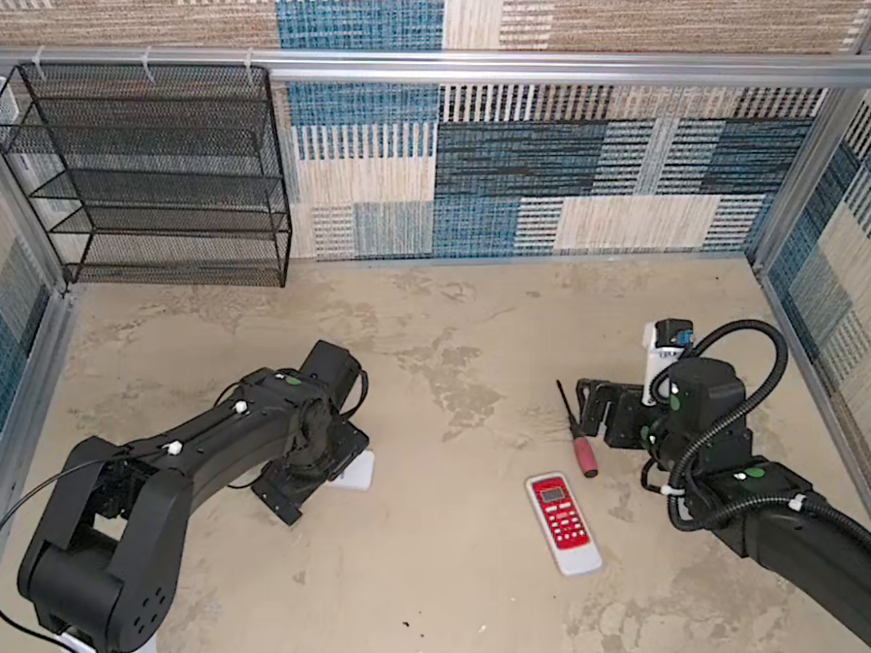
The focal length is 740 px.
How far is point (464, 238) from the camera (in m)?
1.246
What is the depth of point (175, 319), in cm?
117.2
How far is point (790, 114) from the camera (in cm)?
107.4
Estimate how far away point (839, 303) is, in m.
1.080
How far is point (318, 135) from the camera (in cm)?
108.8
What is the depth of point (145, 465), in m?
0.528
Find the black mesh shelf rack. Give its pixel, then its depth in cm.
(136, 173), 112.5 cm
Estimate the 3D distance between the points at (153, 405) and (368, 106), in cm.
53.1
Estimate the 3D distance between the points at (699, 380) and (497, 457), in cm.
38.6
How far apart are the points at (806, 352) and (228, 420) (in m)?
0.971
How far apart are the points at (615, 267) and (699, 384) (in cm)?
60.3
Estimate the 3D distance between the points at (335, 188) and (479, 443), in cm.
45.8
